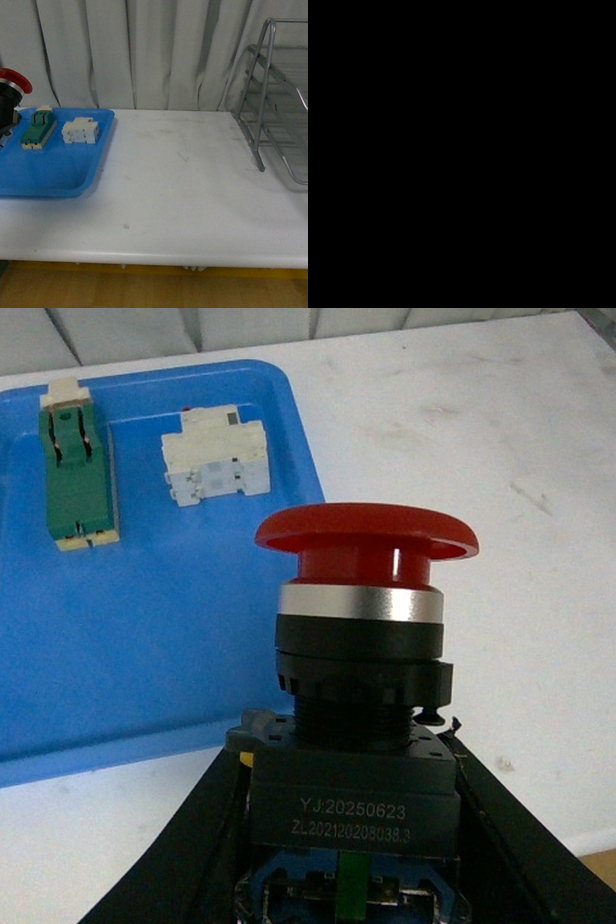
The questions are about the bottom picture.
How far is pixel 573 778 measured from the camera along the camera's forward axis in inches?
11.90

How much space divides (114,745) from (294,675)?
0.217m

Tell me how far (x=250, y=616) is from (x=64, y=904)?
0.633 feet

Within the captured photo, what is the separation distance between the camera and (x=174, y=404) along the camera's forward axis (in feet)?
1.424

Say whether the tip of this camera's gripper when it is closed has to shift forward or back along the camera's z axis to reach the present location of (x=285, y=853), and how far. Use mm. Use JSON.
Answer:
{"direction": "back", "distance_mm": 25}

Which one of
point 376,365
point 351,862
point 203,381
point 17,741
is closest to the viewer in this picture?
point 351,862

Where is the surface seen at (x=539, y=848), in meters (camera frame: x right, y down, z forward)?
(0.031, 0.031, 0.069)

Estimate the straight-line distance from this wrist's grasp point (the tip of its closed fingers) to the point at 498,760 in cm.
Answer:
23.9

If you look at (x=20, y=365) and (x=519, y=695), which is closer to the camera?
(x=519, y=695)

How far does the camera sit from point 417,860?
7.7 centimetres

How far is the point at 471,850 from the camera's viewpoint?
0.076 m

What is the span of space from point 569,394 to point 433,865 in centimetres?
51.2

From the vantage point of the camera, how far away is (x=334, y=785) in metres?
0.076

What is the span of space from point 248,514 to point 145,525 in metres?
0.077

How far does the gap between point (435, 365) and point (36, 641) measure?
423 millimetres

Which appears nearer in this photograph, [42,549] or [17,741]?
[17,741]

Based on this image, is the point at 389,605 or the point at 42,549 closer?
the point at 389,605

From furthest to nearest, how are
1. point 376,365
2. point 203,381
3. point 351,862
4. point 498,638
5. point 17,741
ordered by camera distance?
1. point 376,365
2. point 203,381
3. point 498,638
4. point 17,741
5. point 351,862

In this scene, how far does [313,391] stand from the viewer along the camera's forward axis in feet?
1.520

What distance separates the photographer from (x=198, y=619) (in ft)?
1.117

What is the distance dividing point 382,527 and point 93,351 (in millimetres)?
488

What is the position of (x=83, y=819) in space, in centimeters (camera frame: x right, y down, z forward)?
(-12.5, 11.4, 27.8)

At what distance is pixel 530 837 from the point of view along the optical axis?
7.0 centimetres

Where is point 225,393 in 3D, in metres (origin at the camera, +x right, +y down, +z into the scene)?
(-0.071, -0.190, 0.436)

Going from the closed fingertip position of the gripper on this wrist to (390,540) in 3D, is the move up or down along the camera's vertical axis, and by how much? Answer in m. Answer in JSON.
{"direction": "up", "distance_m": 0.035}

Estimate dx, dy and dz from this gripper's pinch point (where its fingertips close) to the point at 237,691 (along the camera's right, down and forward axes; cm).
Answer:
(-4.9, 2.3, 21.3)

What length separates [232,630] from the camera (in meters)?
0.336
